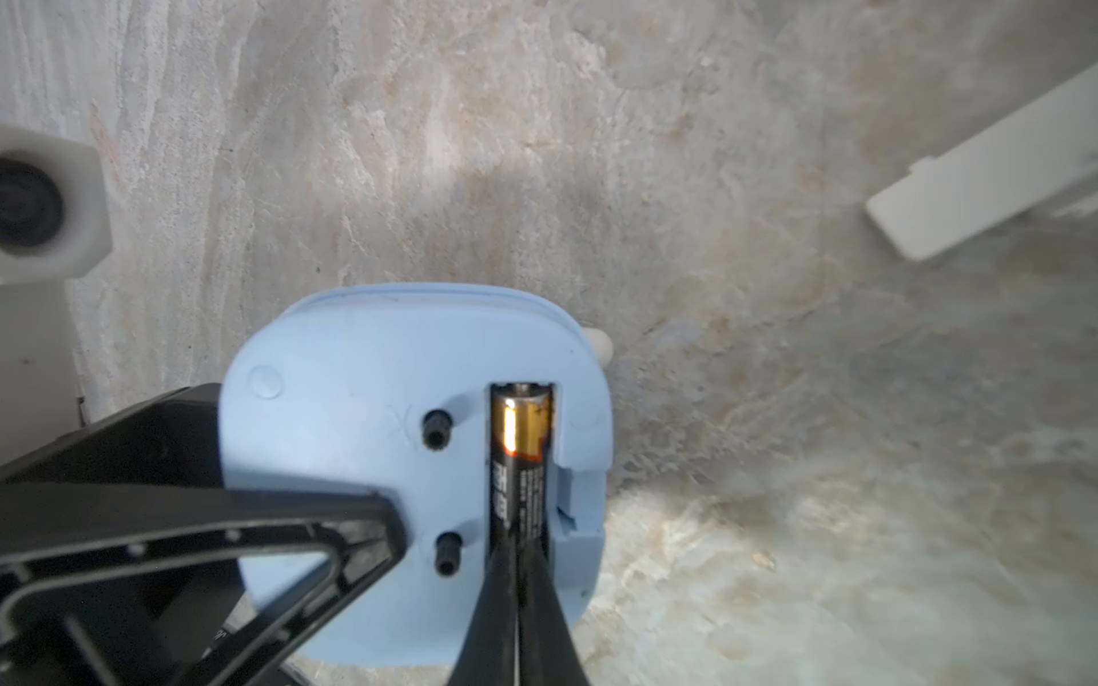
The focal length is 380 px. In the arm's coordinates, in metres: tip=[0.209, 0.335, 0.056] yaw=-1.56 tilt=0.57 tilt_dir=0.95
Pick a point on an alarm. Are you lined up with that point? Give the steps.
Alarm: pixel (369, 451)
Where the gripper would land: (583, 485)
Offset right in the image ≈ -0.028 m
Offset up in the image ≈ 0.029 m
Image right, in the arm's axes = (cos(yaw), sin(yaw)) = (cos(-1.56), sin(-1.56)) = (0.011, -1.000)
Image up, in the arm's axes = (-sin(yaw), cos(yaw)) = (1.000, 0.011)
Move = offset right × image right + offset up × image up = -0.028 × (0.011, -1.000) + 0.029 × (1.000, 0.011) = (0.029, 0.028) m
Goal = tip + move = (0.209, 0.335) + (0.029, 0.028) = (0.238, 0.363) m
Distance to move = √(0.029² + 0.028²) = 0.040 m
Lined up (within 0.02 m)? 0.040 ≥ 0.02, so no
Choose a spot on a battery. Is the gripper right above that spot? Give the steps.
Battery: pixel (518, 469)
Where the gripper would land: (583, 485)
Offset right in the image ≈ 0.000 m
Offset up in the image ≈ 0.025 m
Image right, in the arm's axes = (cos(yaw), sin(yaw)) = (cos(-1.56), sin(-1.56)) = (0.011, -1.000)
Image up, in the arm's axes = (-sin(yaw), cos(yaw)) = (1.000, 0.011)
Move = offset right × image right + offset up × image up = 0.000 × (0.011, -1.000) + 0.025 × (1.000, 0.011) = (0.025, 0.000) m
Goal = tip + move = (0.209, 0.335) + (0.025, 0.000) = (0.234, 0.335) m
Distance to move = √(0.025² + 0.000²) = 0.025 m
Lined up (within 0.02 m)? 0.025 ≥ 0.02, so no
